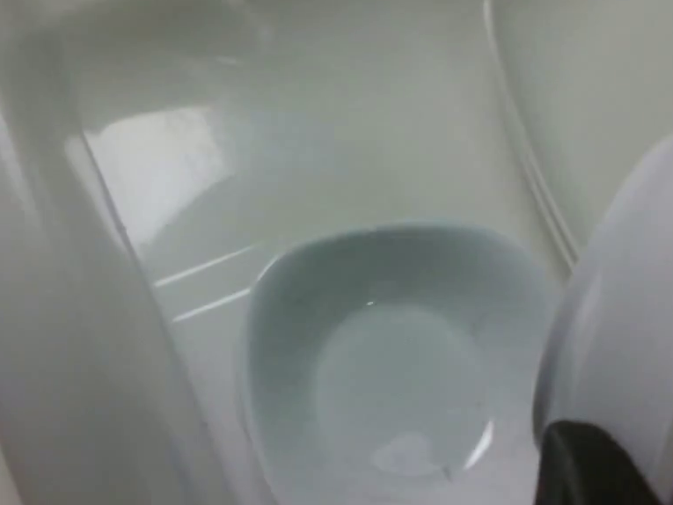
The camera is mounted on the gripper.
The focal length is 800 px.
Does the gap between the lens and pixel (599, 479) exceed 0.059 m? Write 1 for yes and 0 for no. 1
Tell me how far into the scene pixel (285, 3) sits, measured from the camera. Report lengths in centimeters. Approximately 43.1 cm
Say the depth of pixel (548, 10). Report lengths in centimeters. Approximately 40.7 cm
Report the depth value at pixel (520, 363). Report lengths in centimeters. Approximately 31.4 cm
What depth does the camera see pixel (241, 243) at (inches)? Approximately 14.7 in
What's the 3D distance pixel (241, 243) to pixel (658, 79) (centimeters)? Approximately 22.1 cm
